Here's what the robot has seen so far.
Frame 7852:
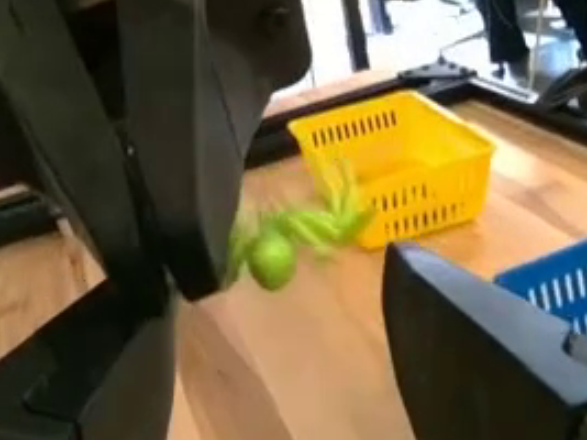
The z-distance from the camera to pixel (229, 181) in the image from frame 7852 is 9.5 cm.
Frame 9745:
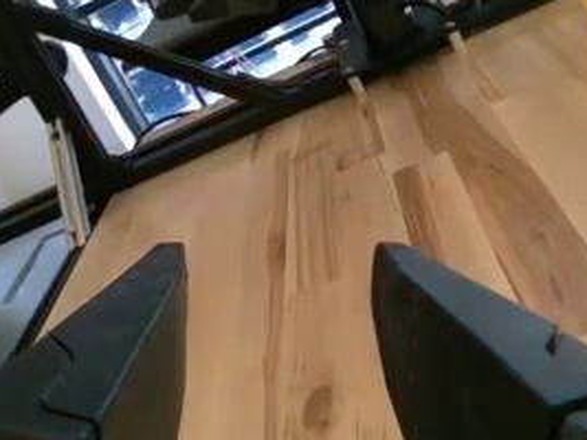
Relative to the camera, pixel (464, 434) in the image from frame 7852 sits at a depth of 8.4 cm.
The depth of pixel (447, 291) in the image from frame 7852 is 9.0 cm.
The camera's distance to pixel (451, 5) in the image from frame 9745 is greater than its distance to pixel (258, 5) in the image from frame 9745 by 16.3 cm.
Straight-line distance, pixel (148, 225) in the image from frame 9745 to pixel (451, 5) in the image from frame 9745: 38.4 cm.
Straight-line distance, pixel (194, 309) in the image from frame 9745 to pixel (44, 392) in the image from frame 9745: 45.7 cm.
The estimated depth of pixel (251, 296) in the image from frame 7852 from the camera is 49.0 cm.
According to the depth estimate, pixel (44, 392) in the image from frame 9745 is 6.2 cm from the camera.
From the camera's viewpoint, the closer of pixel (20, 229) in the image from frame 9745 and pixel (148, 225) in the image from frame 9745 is pixel (148, 225) in the image from frame 9745.
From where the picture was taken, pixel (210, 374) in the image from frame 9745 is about 44.0 cm away.
